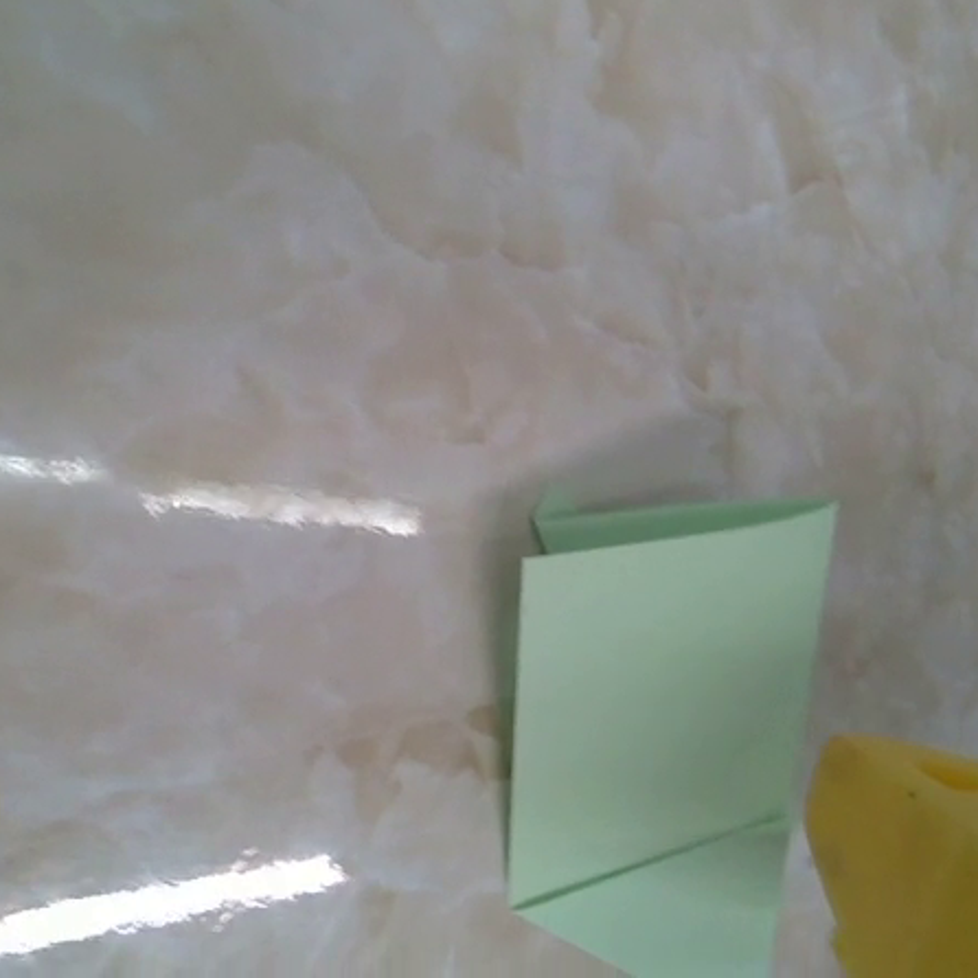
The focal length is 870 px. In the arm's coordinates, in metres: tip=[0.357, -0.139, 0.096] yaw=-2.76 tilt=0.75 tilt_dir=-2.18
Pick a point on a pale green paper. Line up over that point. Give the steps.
Pale green paper: at (667, 621)
Spot straight below the gripper: (127, 621)
Offset right in the picture: about 0.119 m
Offset up in the picture: about -0.011 m
Picture right, in the arm's axes = (cos(yaw), sin(yaw)) = (cos(-2.76), sin(-2.76)) = (-0.928, -0.372)
Picture up, in the arm's axes = (-sin(yaw), cos(yaw)) = (0.372, -0.928)
Move = offset right * picture right + offset up * picture up = 0.119 * (-0.928, -0.372) + (-0.011) * (0.372, -0.928) = (-0.115, -0.034) m
Target = tip + move = (0.357, -0.139) + (-0.115, -0.034) = (0.242, -0.173) m
Distance to move = sqrt((-0.115)^2 + (-0.034)^2) = 0.120 m
Lined up already (within 0.02 m)? 0.120 >= 0.02, so no
